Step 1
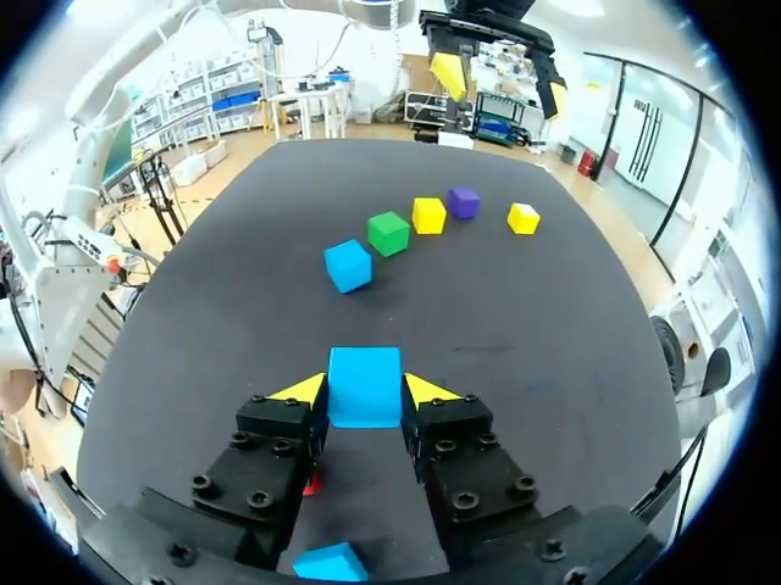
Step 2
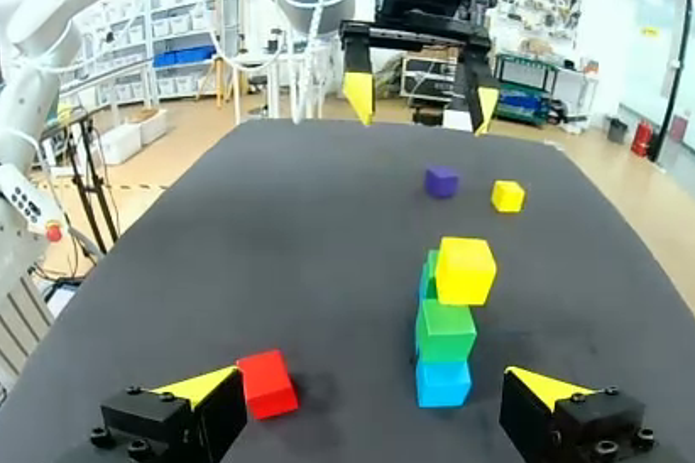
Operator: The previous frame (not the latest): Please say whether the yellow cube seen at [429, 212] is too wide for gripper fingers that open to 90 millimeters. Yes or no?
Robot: No
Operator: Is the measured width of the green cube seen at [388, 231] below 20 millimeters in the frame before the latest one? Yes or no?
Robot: No
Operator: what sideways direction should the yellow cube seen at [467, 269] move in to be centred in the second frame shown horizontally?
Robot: Left
